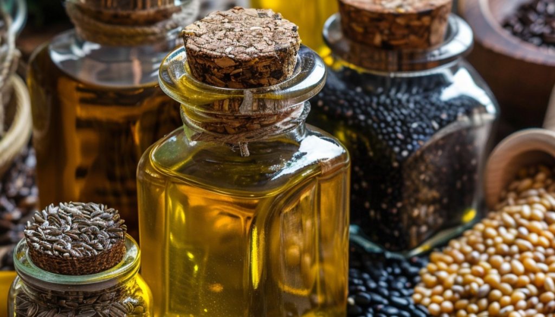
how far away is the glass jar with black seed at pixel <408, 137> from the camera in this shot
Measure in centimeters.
Roughly 47.3 cm from the viewpoint.
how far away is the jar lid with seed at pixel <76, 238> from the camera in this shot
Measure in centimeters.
Roughly 38.0 cm from the viewpoint.
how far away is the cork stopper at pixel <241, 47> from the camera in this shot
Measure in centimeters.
Roughly 38.5 cm from the viewpoint.
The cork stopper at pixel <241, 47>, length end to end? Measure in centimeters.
Estimated 3.5 cm.
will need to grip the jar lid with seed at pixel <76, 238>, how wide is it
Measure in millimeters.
Best guess: 30 mm.
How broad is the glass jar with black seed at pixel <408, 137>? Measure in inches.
About 2.8 in.
